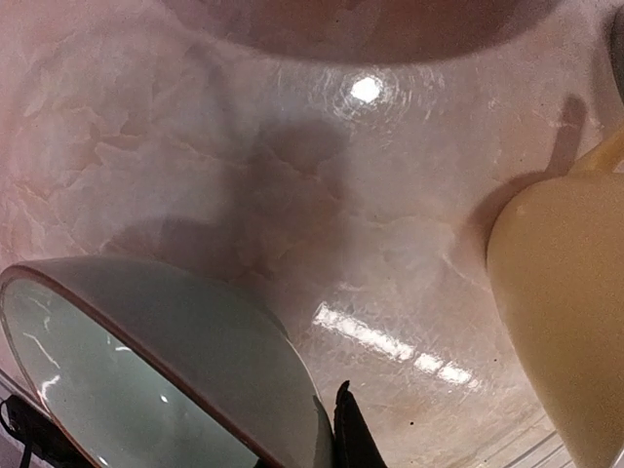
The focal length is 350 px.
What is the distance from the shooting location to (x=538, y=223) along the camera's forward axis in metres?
0.091

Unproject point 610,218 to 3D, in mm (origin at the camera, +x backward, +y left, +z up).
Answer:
(-60, -71, 4)

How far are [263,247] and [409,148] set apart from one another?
68 millimetres

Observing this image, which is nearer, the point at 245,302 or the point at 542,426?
the point at 245,302

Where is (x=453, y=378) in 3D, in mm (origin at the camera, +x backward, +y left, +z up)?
(-151, -70, -71)

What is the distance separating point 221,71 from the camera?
0.116 meters

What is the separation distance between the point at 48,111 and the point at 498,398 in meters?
0.273

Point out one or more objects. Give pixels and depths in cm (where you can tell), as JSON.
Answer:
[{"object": "pale-green bowl", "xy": [166, 361]}, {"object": "yellow cup", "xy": [570, 322], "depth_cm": 6.1}]

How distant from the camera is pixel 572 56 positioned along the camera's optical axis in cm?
10.3

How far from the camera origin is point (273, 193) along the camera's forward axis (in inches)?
5.08

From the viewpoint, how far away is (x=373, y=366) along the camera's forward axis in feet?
0.493

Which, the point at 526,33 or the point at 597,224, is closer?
the point at 597,224

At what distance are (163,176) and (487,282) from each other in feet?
0.468

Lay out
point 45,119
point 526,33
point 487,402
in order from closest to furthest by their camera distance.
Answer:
point 526,33 → point 45,119 → point 487,402

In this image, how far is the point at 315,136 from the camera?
12.2 cm

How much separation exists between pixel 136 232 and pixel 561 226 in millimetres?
158

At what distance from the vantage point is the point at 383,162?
123 mm

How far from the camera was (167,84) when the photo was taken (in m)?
0.118
